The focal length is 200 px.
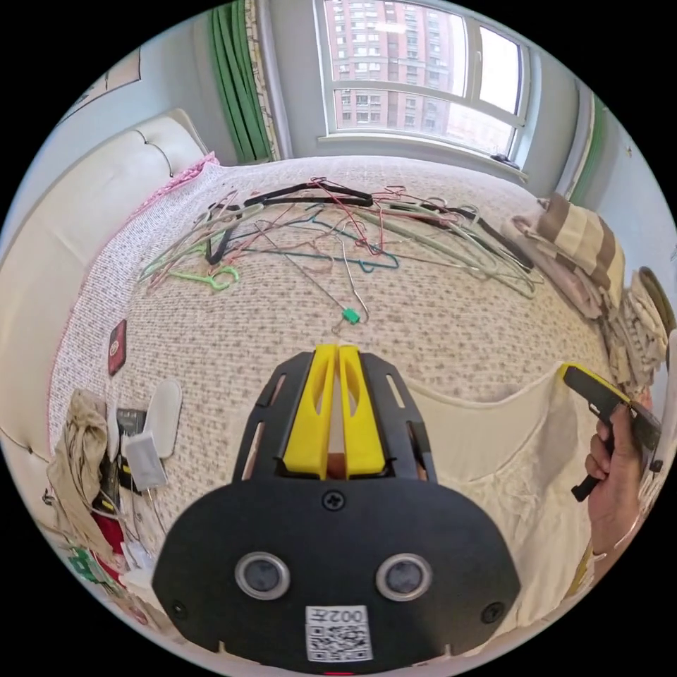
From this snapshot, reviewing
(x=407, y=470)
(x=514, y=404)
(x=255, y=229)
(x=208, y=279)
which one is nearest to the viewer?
(x=407, y=470)

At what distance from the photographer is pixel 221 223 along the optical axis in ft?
1.376

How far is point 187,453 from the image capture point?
21.9 centimetres

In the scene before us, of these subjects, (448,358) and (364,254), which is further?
(364,254)

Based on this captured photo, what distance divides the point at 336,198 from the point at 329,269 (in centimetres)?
23.8

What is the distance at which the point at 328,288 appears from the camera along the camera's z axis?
1.093ft

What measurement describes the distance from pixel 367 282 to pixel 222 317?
267 millimetres

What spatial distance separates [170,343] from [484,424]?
54.5 centimetres

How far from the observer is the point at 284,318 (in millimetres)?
310

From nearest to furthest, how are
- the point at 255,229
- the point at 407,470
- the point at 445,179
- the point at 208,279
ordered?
the point at 407,470, the point at 208,279, the point at 255,229, the point at 445,179

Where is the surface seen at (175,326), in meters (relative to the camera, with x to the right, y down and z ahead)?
(-0.334, -0.038, 0.318)

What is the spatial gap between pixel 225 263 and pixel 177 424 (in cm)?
34.1

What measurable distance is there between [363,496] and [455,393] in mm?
249

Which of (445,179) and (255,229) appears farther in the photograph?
(445,179)

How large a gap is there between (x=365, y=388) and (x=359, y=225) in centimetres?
43.0

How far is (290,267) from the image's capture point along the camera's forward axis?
0.358 m

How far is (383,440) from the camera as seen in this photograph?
68 mm

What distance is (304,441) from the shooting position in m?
0.068

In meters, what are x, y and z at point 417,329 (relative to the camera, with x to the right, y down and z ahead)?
(0.115, -0.024, 0.293)

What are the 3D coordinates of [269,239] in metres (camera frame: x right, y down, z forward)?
(-0.164, -0.238, 0.396)

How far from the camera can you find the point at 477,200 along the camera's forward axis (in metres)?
0.467

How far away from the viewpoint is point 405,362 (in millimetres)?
272

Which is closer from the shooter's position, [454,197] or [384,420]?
[384,420]
